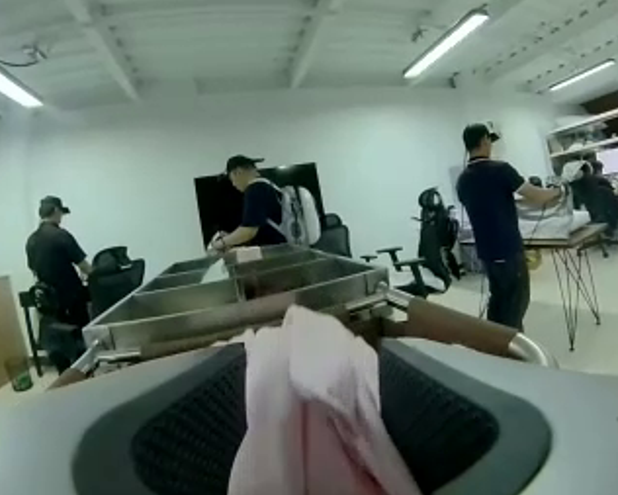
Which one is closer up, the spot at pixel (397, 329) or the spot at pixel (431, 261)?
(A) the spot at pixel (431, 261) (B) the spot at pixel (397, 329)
B
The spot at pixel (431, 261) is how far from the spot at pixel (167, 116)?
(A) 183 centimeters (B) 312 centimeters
B
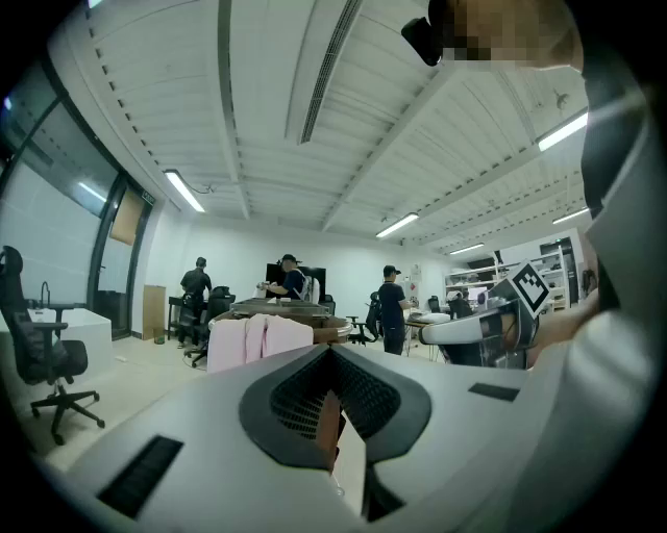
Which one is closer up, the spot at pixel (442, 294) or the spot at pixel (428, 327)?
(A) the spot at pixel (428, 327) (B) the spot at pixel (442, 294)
A
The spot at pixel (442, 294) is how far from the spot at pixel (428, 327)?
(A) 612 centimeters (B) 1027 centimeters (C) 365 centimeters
A
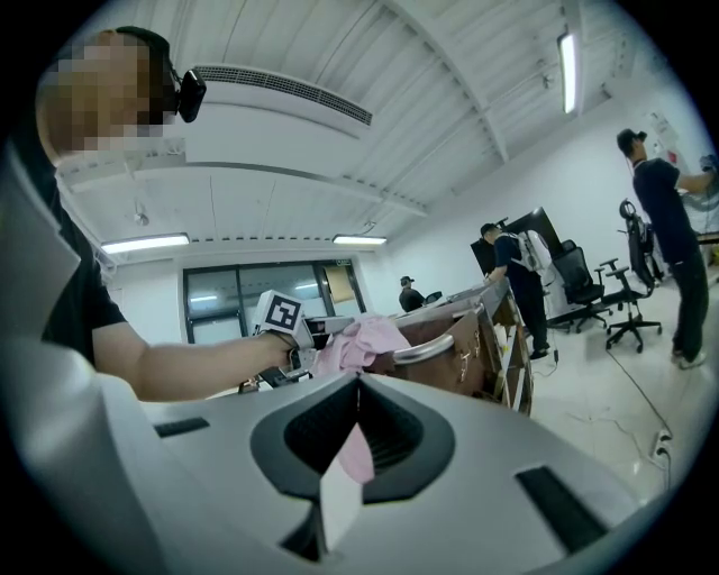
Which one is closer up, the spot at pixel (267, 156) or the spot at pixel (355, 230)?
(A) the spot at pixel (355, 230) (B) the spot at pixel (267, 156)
B
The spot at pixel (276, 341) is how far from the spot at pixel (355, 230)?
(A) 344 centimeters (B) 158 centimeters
A
